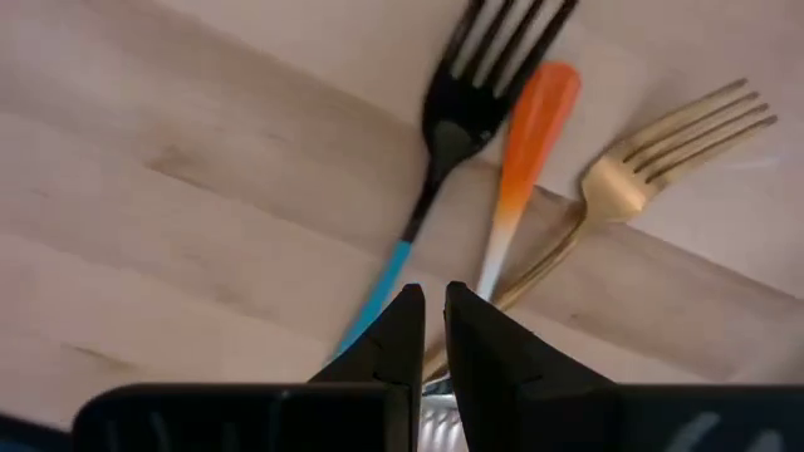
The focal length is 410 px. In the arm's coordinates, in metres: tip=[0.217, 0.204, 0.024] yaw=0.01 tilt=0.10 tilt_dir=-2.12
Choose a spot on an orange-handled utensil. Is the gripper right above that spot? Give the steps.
Orange-handled utensil: at (525, 132)
Spot straight below the gripper: (436, 241)
Offset right in the image ≈ 0.025 m
Offset up in the image ≈ 0.038 m
Image right, in the arm's axes = (cos(yaw), sin(yaw)) = (cos(0.01), sin(0.01)) = (1.000, 0.010)
Image up, in the arm's axes = (-sin(yaw), cos(yaw)) = (-0.010, 1.000)
Move = offset right * image right + offset up * image up = 0.025 * (1.000, 0.010) + 0.038 * (-0.010, 1.000) = (0.025, 0.038) m
New position = tip + move = (0.217, 0.204) + (0.025, 0.038) = (0.242, 0.242) m
Length of the move = sqrt(0.025^2 + 0.038^2) = 0.045 m
Lined up (within 0.02 m)? 0.045 >= 0.02, so no
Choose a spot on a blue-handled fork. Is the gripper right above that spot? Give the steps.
Blue-handled fork: at (435, 163)
Spot straight below the gripper: (436, 241)
Offset right in the image ≈ -0.002 m
Offset up in the image ≈ 0.028 m
Image right, in the arm's axes = (cos(yaw), sin(yaw)) = (cos(0.01), sin(0.01)) = (1.000, 0.010)
Image up, in the arm's axes = (-sin(yaw), cos(yaw)) = (-0.010, 1.000)
Move = offset right * image right + offset up * image up = -0.002 * (1.000, 0.010) + 0.028 * (-0.010, 1.000) = (-0.002, 0.028) m
New position = tip + move = (0.217, 0.204) + (-0.002, 0.028) = (0.215, 0.232) m
Length of the move = sqrt((-0.002)^2 + 0.028^2) = 0.028 m
Lined up (within 0.02 m)? 0.028 >= 0.02, so no
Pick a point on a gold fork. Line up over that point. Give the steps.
Gold fork: at (653, 158)
Spot straight below the gripper: (436, 241)
Offset right in the image ≈ 0.065 m
Offset up in the image ≈ 0.029 m
Image right, in the arm's axes = (cos(yaw), sin(yaw)) = (cos(0.01), sin(0.01)) = (1.000, 0.010)
Image up, in the arm's axes = (-sin(yaw), cos(yaw)) = (-0.010, 1.000)
Move = offset right * image right + offset up * image up = 0.065 * (1.000, 0.010) + 0.029 * (-0.010, 1.000) = (0.065, 0.030) m
New position = tip + move = (0.217, 0.204) + (0.065, 0.030) = (0.282, 0.234) m
Length of the move = sqrt(0.065^2 + 0.030^2) = 0.072 m
Lined up to begin with (within 0.02 m)? 0.072 >= 0.02, so no
